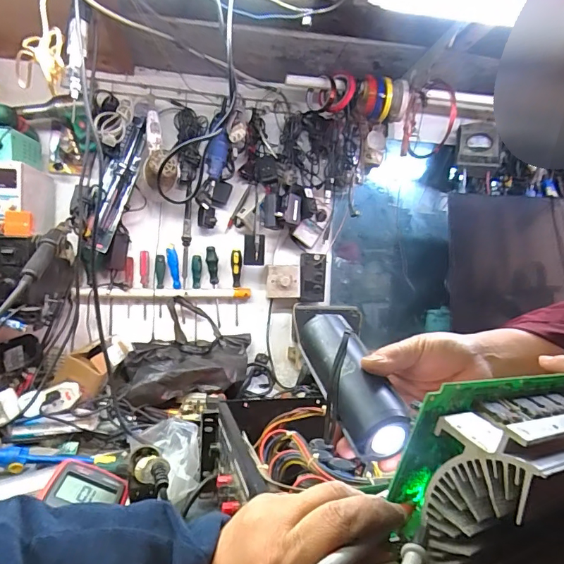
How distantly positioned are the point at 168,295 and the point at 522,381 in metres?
0.940

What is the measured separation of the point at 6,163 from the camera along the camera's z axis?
35.42 inches

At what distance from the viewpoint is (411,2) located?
60.7 centimetres

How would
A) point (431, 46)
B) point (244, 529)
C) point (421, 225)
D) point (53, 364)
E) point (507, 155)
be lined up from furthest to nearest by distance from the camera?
point (421, 225), point (507, 155), point (53, 364), point (431, 46), point (244, 529)

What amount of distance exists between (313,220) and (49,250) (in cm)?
64.2

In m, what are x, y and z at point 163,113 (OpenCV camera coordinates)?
(-0.307, -0.436, 1.134)

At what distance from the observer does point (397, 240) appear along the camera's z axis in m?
1.315

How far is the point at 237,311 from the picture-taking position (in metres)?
1.205

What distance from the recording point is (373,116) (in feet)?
3.741

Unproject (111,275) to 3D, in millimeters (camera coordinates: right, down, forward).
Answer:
(-433, -17, 1112)

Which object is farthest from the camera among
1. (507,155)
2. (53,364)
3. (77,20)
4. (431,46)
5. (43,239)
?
(507,155)

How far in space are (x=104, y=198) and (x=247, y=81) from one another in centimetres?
48.4

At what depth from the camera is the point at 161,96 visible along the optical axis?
1154 mm

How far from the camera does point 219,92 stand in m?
1.129

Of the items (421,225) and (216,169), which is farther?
(421,225)

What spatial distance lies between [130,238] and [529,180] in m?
1.091

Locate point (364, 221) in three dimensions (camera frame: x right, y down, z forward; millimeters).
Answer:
(239, -177, 1277)

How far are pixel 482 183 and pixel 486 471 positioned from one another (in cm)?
118.4

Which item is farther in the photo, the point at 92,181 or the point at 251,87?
the point at 251,87

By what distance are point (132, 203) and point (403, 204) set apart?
751mm

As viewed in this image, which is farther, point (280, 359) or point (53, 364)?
point (280, 359)

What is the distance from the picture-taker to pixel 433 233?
1.304 meters

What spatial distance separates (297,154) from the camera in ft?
3.823
